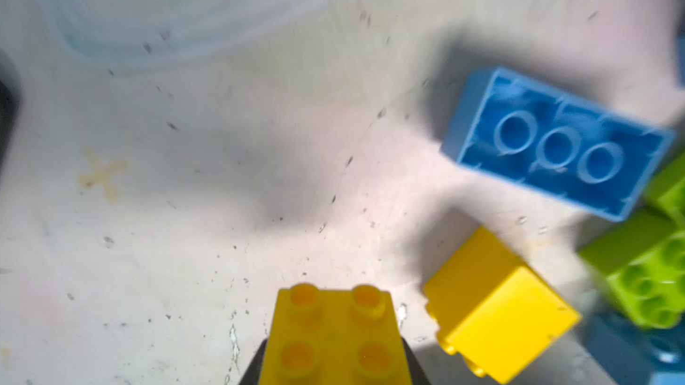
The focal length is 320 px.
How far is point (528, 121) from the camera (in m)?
0.106
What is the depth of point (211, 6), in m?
0.118
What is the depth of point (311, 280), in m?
0.147
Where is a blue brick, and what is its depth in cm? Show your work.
Position in the image: (528, 134)
Opposite edges: (457, 107), (648, 179)
Apparent size = √((648 - 457)² + (179 - 107)²) = 204 px
Real size ≈ 6.9 cm
Depth = focal length × real size / apparent size = 320 × 6.9 / 204 = 10.8 cm
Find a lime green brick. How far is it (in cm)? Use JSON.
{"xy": [648, 265], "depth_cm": 12.4}
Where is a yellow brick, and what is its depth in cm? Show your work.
Position in the image: (334, 369)
Opposite edges: (265, 353), (404, 353)
Apparent size = 404 - 265 = 139 px
Real size ≈ 3.3 cm
Depth = focal length × real size / apparent size = 320 × 3.3 / 139 = 7.6 cm
